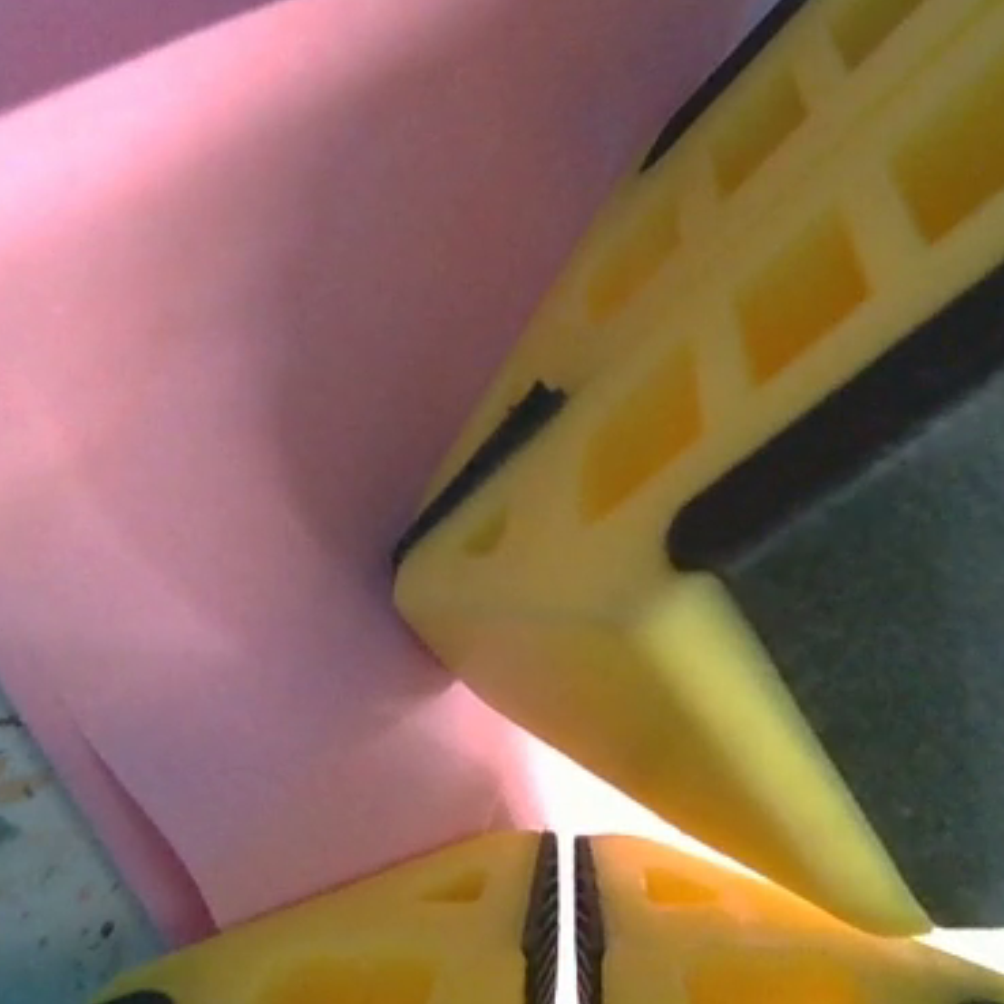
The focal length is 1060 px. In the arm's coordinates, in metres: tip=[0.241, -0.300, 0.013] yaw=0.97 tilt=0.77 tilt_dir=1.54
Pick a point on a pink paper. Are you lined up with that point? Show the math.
Pink paper: at (153, 224)
Where the gripper would land if lowered vertically: (536, 870)
Offset right in the image ≈ -0.032 m
Offset up in the image ≈ 0.054 m
Image right, in the arm's axes = (cos(yaw), sin(yaw)) = (cos(0.97), sin(0.97)) = (0.565, 0.825)
Image up, in the arm's axes = (-sin(yaw), cos(yaw)) = (-0.825, 0.565)
Move = offset right × image right + offset up × image up = -0.032 × (0.565, 0.825) + 0.054 × (-0.825, 0.565) = (-0.063, 0.004) m
New position = tip + move = (0.241, -0.300) + (-0.063, 0.004) = (0.178, -0.296) m
Distance to move = √((-0.063)² + 0.004²) = 0.063 m
Lined up (within 0.02 m)? 0.063 ≥ 0.02, so no
